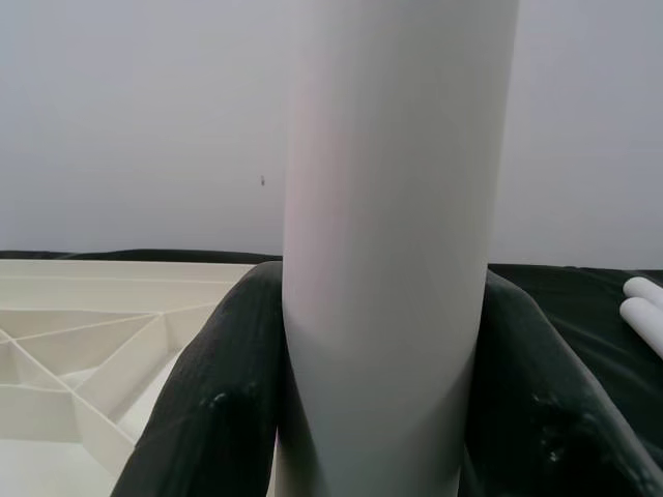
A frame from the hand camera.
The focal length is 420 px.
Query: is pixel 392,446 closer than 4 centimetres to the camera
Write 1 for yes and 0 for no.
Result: 0
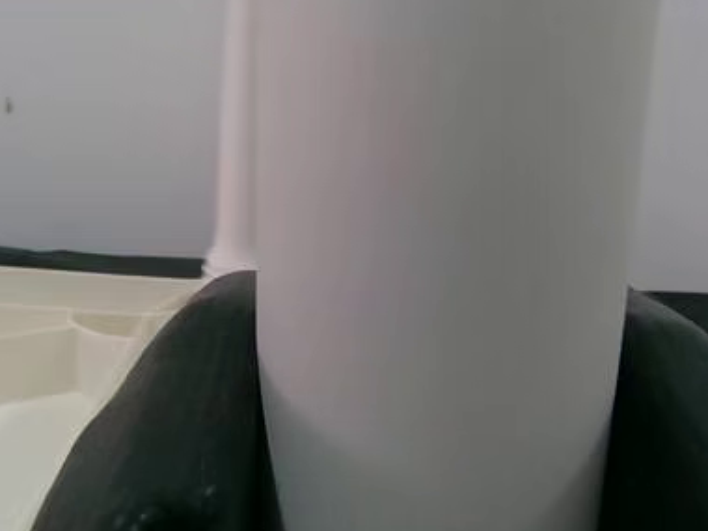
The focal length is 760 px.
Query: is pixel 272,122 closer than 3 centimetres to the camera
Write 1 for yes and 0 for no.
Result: 0
